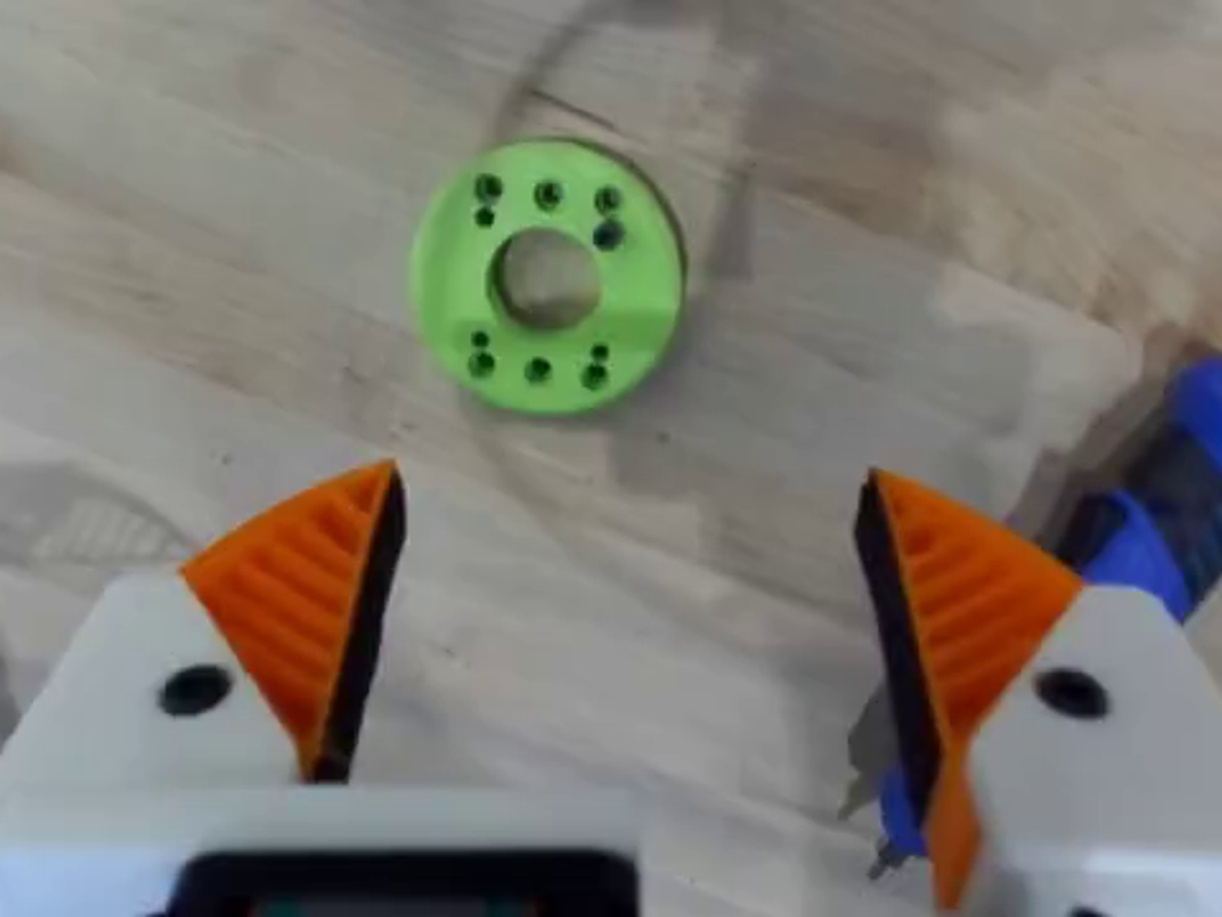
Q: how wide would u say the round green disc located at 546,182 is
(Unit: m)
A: 0.09
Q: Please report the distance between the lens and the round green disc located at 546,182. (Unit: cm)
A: 29
